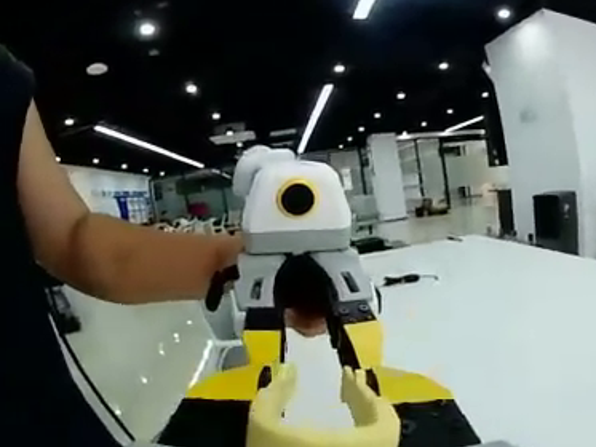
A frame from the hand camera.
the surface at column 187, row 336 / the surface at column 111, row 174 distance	3.90 m
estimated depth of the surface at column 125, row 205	5.60 m
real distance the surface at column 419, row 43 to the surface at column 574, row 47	1.73 m
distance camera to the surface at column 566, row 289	0.77 m
